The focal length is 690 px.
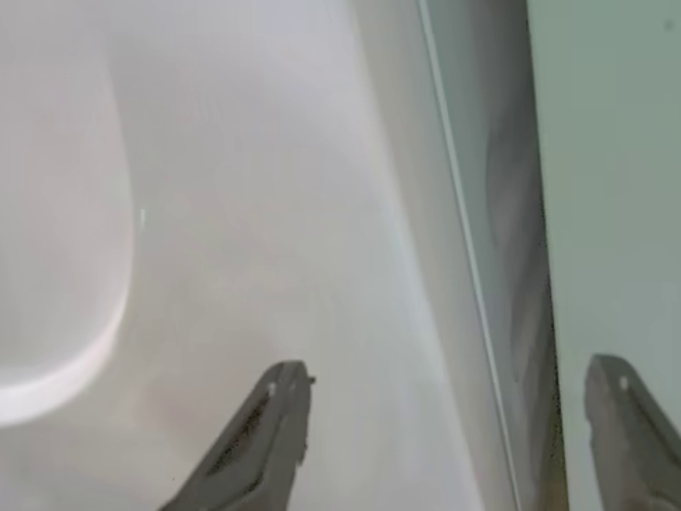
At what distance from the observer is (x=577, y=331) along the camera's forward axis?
0.688ft

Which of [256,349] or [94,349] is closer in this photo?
[256,349]

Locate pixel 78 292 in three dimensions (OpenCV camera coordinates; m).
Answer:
(-0.107, 0.016, 0.300)

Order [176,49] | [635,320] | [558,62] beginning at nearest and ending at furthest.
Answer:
[558,62] < [176,49] < [635,320]

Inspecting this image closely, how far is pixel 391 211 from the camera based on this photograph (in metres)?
0.20

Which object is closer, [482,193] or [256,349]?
[482,193]

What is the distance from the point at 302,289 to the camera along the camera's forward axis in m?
0.23

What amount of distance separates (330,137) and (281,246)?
4.7cm

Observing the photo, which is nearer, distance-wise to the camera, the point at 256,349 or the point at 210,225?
the point at 210,225

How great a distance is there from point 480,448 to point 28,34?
218 millimetres

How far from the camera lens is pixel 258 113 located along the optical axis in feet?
0.61

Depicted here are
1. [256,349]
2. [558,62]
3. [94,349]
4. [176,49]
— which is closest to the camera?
[558,62]

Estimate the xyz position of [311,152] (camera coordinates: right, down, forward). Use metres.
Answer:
(-0.007, -0.027, 0.189)

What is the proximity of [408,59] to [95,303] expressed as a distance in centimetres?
18.3

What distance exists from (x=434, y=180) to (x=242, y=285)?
0.08 meters

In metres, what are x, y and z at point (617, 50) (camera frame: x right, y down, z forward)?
(0.063, -0.046, 0.149)

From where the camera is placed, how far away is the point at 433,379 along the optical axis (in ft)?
0.79

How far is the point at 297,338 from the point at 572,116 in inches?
5.02

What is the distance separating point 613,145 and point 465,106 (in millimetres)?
51

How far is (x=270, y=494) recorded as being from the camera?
0.08m

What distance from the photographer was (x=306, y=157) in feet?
0.62

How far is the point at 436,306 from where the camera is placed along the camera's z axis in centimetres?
22.1

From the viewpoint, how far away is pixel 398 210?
7.64 inches
